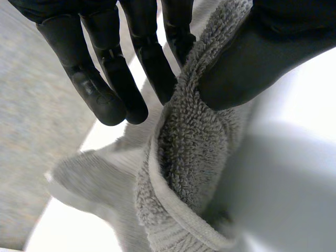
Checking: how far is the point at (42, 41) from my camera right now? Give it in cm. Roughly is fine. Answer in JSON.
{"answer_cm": 58}

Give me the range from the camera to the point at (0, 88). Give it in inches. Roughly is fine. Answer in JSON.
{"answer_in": 21}

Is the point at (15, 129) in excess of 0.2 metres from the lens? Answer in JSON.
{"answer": true}

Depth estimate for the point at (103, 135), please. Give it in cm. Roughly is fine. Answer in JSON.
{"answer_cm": 57}

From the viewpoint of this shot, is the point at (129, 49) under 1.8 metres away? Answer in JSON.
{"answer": true}

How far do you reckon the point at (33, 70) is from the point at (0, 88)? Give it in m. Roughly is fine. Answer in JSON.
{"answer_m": 0.09}

